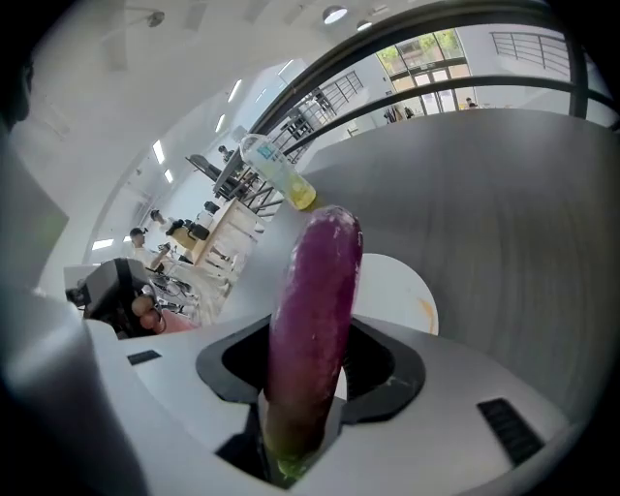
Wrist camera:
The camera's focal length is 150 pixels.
Question: Please tell me the depth of the surface at (384,180) as seen from the camera. Answer in metres. Just the number.
Answer: 0.22

Question: What distance separates the surface at (218,301) from the camera? Answer in metres. Just the number.
Answer: 2.30

Question: Is distance camera to the surface at (234,236) smaller than 1 meter?
Answer: No

Question: The surface at (403,213) and the surface at (234,236): distance? Answer in metres. Just the number.
Answer: 2.95

Question: The surface at (182,296) and the surface at (408,255): which one is nearer to the camera?
Answer: surface at (408,255)

